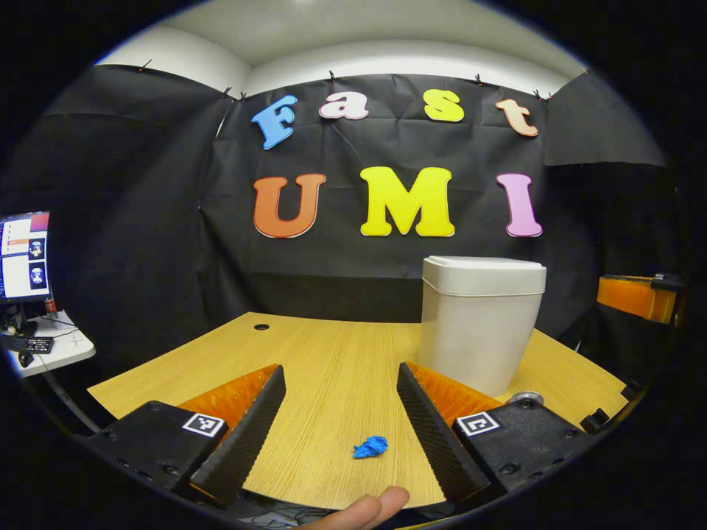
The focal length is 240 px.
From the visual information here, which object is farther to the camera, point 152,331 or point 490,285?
point 152,331

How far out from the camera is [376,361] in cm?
53.8

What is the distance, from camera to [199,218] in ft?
2.960

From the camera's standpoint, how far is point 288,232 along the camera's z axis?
89.7 cm

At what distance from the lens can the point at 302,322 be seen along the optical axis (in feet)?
2.608

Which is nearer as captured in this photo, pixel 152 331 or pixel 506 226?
pixel 152 331

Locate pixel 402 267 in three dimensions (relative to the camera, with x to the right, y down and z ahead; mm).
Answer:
(180, 10, 852)

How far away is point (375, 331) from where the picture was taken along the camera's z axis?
0.733m

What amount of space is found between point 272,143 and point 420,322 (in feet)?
3.596

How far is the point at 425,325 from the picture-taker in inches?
17.65

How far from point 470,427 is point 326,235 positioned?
863 mm

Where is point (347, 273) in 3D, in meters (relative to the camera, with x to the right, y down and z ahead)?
(-0.020, 0.035, 0.862)

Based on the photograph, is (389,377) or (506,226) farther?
(506,226)

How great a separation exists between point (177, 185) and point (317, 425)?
1115 millimetres

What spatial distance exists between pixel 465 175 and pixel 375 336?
32.48 inches

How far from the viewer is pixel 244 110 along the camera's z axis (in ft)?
3.081

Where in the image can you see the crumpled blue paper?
(370, 447)

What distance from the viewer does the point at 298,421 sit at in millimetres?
306
